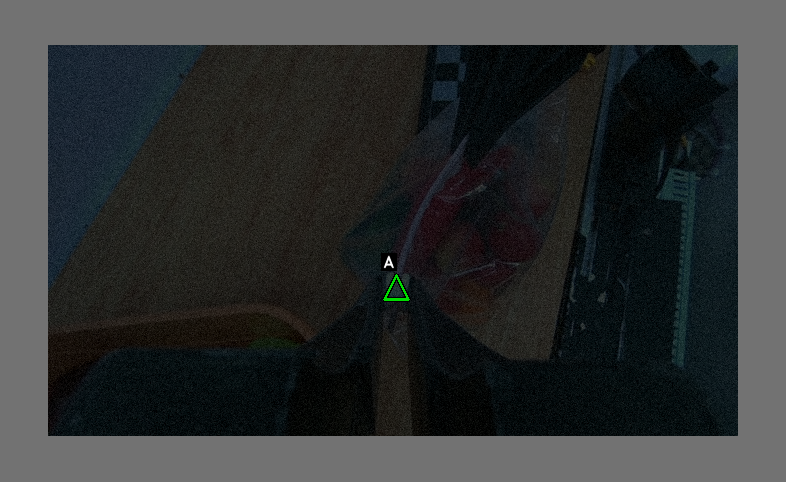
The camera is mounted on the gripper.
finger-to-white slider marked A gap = 1.1 centimeters
